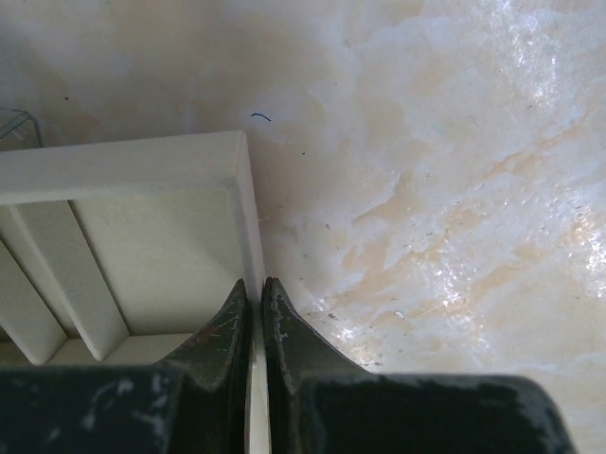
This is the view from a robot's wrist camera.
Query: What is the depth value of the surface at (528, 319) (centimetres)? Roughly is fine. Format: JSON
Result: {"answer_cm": 18}
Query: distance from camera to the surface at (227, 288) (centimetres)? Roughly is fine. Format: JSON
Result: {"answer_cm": 15}
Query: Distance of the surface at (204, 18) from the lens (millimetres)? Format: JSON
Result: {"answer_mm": 116}
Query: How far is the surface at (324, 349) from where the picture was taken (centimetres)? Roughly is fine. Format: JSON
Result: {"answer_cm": 9}
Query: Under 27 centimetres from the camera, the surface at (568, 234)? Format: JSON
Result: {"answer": true}
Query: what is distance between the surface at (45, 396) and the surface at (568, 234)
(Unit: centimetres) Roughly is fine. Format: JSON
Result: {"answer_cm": 17}
